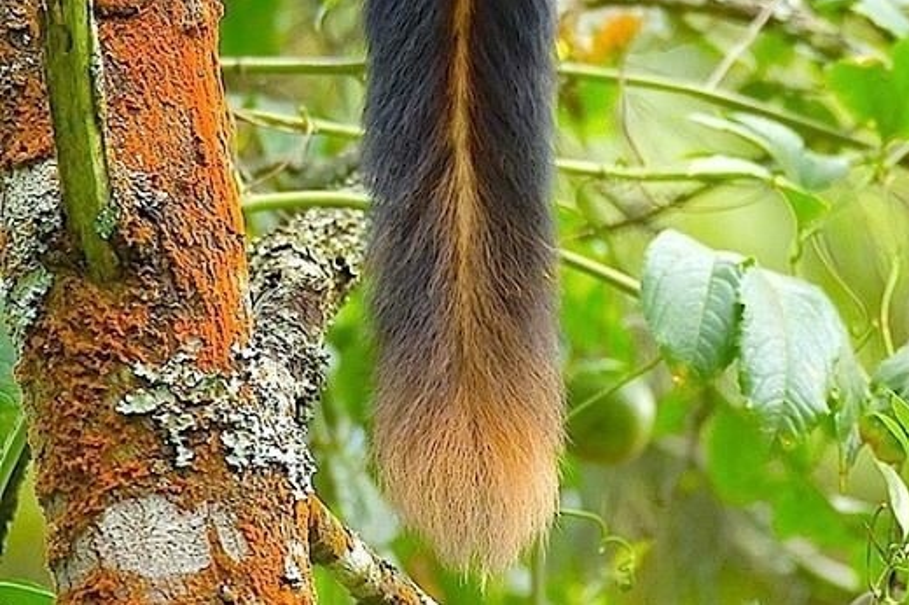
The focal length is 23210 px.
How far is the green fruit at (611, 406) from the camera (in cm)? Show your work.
Opposite edges: (607, 359), (607, 465)
Actual size: about 3.7 cm
Size in pixels = 465 - 359 = 106 px
Distance = focal length * actual size / size in pixels = 23210 * 3.7 / 106 = 810.2 cm
